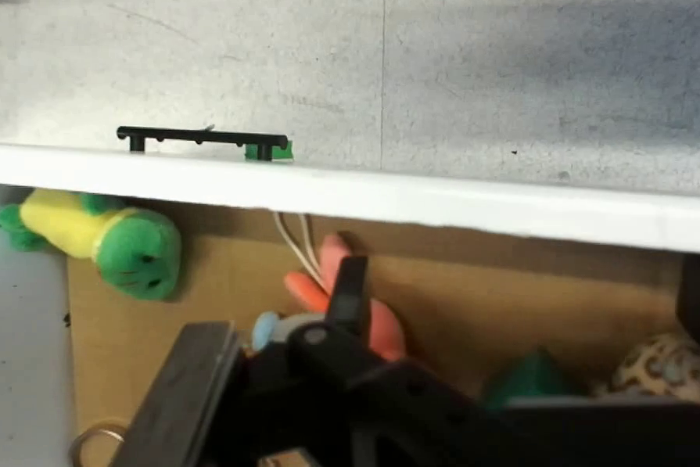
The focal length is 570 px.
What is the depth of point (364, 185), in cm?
14.8
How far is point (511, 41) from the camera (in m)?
0.679
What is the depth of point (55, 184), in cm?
17.8
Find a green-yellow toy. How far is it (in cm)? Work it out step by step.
Position in the image: (119, 235)
Endpoints: (20, 204), (179, 268)
Size in pixels = sqrt((179 - 20)**2 + (268 - 204)**2) = 171 px
Real size ~ 6.7 cm
Distance = focal length * real size / size in pixels = 570 * 6.7 / 171 = 22.3 cm
